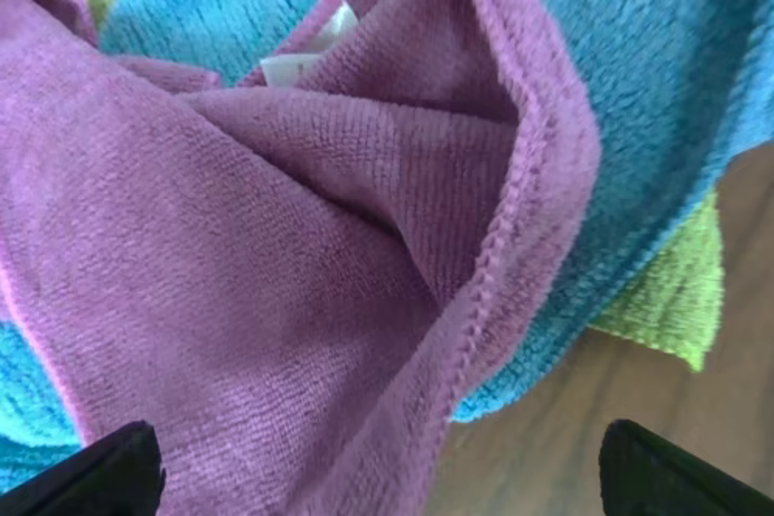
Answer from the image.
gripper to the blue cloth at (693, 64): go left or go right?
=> Right.
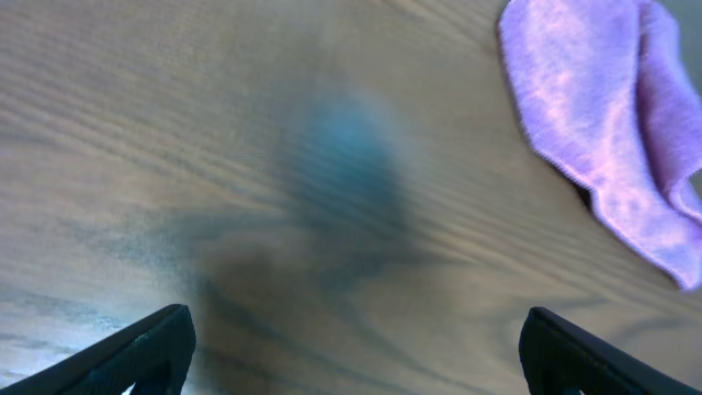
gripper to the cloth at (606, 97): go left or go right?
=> Right.
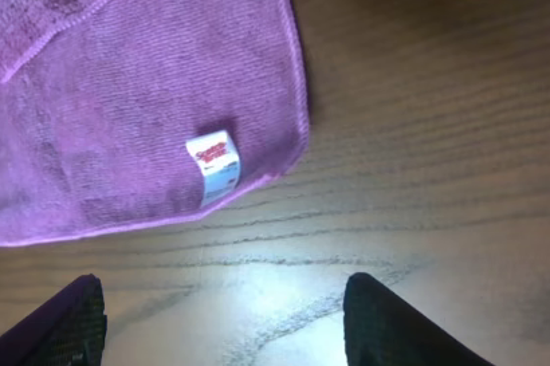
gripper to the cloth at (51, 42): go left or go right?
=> Left.
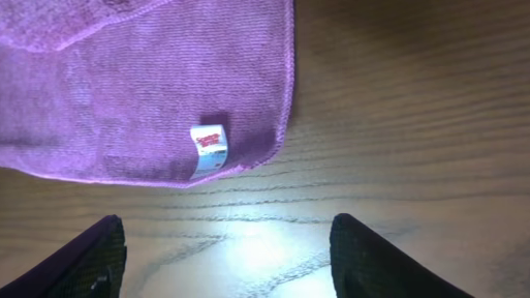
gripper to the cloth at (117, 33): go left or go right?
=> Left.
